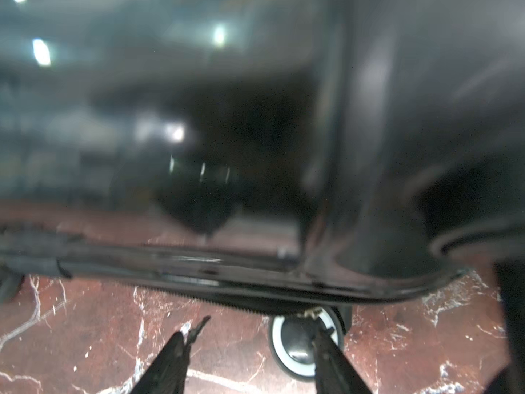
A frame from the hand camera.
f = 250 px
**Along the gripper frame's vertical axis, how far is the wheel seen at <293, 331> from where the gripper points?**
Down: 0.104m.

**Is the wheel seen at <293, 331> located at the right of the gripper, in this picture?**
Yep.

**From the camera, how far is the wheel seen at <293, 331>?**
~0.217m.

